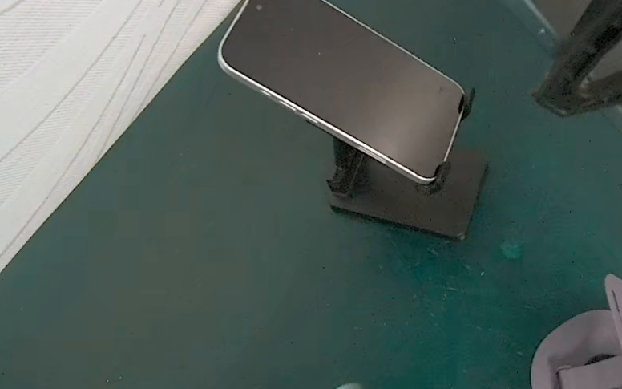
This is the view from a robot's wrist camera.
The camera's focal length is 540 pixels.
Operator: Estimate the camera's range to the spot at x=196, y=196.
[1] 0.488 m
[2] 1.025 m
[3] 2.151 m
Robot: [1]
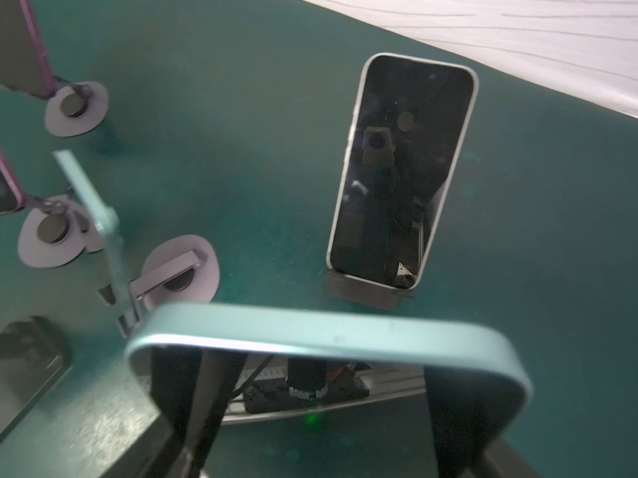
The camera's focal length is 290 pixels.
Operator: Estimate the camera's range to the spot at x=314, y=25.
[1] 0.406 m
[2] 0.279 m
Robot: [1]
